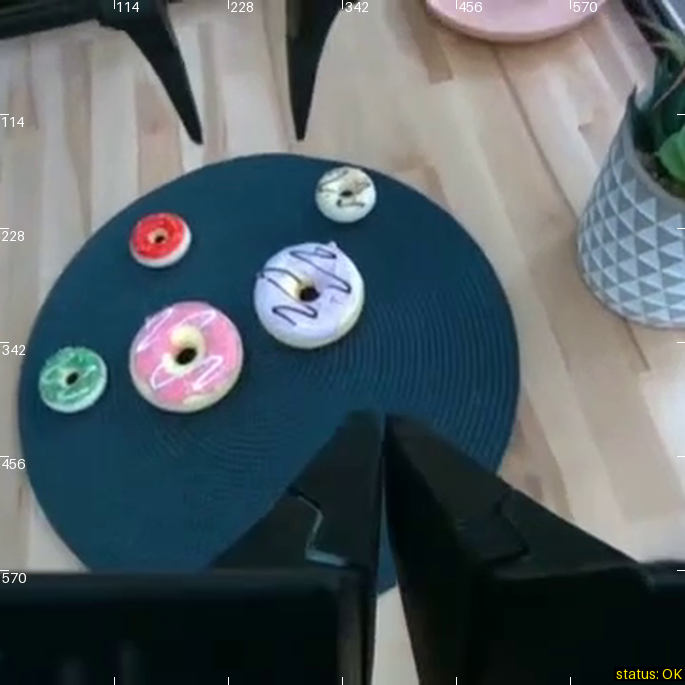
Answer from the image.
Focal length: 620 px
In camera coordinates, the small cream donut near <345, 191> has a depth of 511 mm.
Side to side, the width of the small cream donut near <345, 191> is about 50 mm.
